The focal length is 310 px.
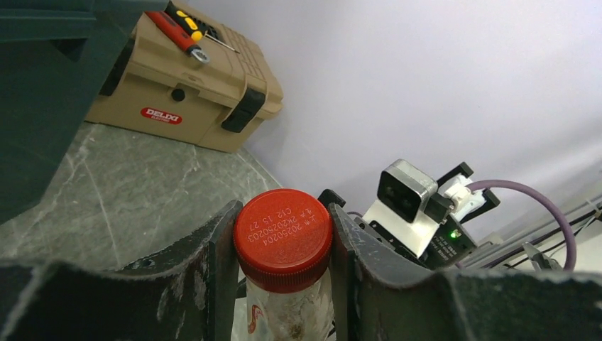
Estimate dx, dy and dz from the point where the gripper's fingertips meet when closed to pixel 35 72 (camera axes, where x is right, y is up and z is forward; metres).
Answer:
(-0.191, 0.092, 0.077)

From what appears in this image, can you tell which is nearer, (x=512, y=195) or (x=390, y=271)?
(x=390, y=271)

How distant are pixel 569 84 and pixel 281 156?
650mm

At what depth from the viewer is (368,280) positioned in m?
0.066

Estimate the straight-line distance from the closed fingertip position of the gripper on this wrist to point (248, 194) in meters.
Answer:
0.586

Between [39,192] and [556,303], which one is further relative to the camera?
[39,192]

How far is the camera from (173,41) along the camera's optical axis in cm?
50.6

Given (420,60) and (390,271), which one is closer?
(390,271)

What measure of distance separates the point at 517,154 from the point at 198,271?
0.756 meters

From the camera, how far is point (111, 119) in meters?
0.567

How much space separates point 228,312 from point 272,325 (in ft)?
0.086

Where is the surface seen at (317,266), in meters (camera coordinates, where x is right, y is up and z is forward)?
(0.007, -0.035, 0.114)

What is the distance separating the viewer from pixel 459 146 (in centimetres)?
68.8

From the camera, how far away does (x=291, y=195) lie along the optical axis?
13.0cm

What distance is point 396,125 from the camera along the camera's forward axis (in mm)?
725

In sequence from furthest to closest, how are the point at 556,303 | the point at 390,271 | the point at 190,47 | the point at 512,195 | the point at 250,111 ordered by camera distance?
1. the point at 512,195
2. the point at 250,111
3. the point at 190,47
4. the point at 390,271
5. the point at 556,303

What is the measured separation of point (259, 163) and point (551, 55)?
0.674 metres

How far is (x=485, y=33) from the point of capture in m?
0.607

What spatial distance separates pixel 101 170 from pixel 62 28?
0.378m

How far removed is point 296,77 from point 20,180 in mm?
592

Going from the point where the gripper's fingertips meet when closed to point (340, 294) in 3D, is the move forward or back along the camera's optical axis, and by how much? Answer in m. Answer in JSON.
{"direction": "back", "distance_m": 0.042}

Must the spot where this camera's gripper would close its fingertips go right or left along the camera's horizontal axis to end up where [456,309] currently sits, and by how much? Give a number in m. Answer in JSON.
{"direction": "right", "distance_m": 0.024}

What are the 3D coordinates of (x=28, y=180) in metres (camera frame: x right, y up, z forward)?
(-0.310, -0.009, 0.345)

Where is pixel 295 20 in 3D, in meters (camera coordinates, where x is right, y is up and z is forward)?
(-0.011, 0.368, 0.737)

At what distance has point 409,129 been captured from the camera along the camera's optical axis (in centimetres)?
71.7

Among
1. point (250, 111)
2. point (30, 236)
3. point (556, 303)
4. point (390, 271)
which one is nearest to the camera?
point (556, 303)

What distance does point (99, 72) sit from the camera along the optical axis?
11.35 inches
